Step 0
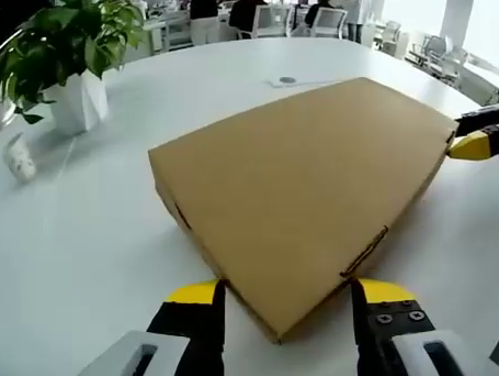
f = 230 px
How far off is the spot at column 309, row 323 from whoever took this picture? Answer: Approx. 15.9cm
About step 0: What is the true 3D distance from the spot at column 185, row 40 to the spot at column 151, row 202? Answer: Approx. 299.8cm
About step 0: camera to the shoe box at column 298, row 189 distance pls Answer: Approx. 13.4cm
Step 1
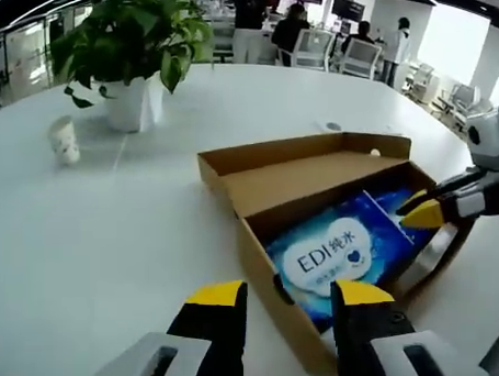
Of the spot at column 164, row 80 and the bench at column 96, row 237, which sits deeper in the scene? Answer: The spot at column 164, row 80
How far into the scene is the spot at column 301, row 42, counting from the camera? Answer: Approx. 222.8cm
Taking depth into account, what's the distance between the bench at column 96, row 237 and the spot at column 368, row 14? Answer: Approx. 690.4cm
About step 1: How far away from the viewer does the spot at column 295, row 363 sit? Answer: Approx. 18.5cm
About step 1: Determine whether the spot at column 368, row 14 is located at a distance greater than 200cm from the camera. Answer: Yes
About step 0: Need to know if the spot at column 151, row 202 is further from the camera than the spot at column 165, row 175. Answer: Yes
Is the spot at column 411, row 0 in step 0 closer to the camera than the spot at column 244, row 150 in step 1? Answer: No
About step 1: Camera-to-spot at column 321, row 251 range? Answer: Approx. 23.7cm
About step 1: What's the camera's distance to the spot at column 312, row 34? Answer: Approx. 218.7cm
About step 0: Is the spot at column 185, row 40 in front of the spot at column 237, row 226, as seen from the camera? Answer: No
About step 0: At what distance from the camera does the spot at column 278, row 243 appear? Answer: Approx. 11.1cm
